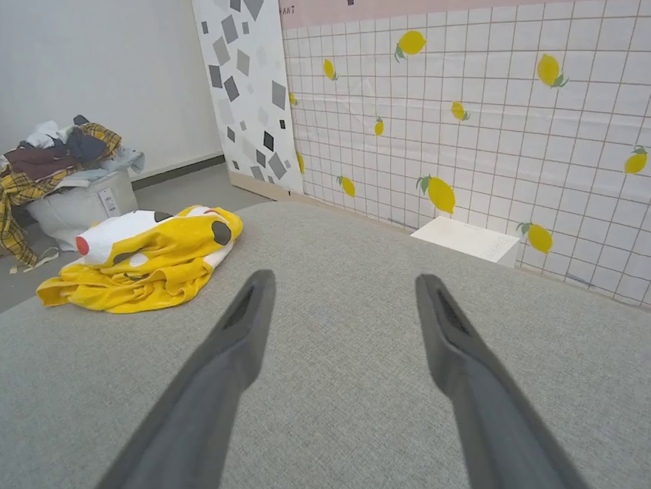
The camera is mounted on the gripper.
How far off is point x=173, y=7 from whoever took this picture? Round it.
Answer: 169 centimeters
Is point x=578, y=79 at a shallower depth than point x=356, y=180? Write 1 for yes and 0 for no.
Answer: 1
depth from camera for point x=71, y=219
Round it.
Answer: 131 centimeters
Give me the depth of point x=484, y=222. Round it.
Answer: 91 centimeters
